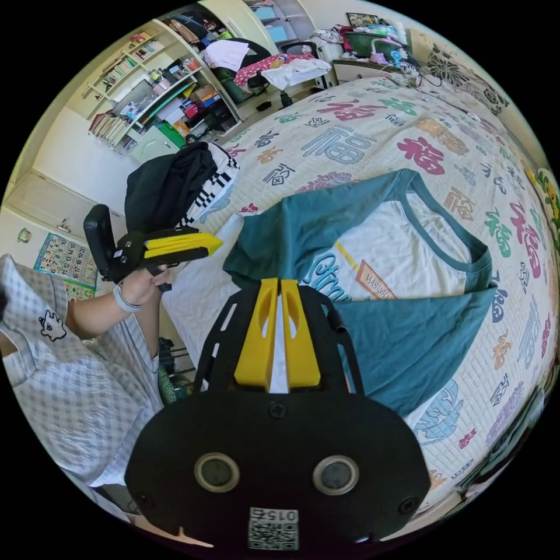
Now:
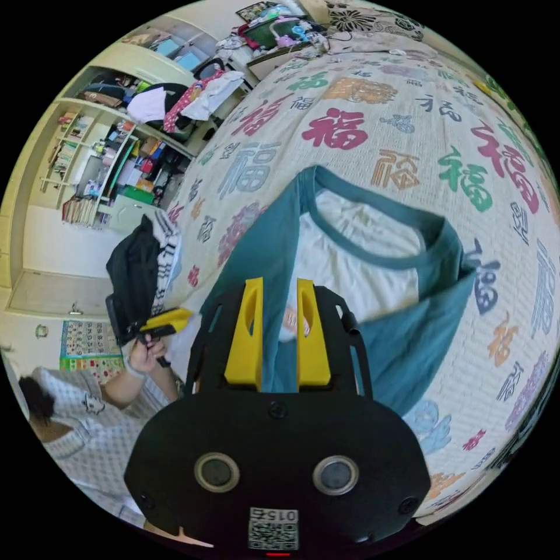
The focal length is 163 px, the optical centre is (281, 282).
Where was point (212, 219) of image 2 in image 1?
[289, 168]
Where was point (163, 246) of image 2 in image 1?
[218, 172]
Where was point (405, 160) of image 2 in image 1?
[466, 201]
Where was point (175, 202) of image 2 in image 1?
[233, 144]
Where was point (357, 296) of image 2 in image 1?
[427, 277]
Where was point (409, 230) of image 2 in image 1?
[464, 246]
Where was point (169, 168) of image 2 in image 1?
[212, 121]
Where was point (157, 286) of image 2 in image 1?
[186, 213]
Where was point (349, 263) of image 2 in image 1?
[426, 251]
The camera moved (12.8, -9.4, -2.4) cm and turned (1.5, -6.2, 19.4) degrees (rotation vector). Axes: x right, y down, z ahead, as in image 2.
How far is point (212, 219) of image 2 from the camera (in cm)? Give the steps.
In image 1: (289, 168)
Lens distortion: too large to triangulate
Depth: about 33.7 cm
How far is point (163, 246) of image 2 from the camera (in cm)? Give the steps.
In image 1: (218, 172)
Lens distortion: too large to triangulate
Depth: about 36.0 cm
